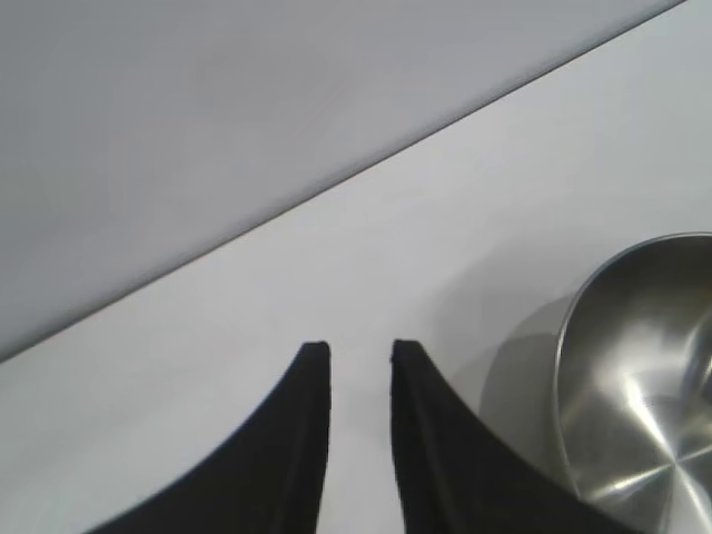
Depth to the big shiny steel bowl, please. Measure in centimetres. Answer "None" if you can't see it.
The camera is separated from the big shiny steel bowl by 34.8 cm.

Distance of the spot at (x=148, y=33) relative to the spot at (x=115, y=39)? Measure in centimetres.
The 3D distance between the spot at (x=115, y=39) and the spot at (x=148, y=33) comes to 1.6 cm.

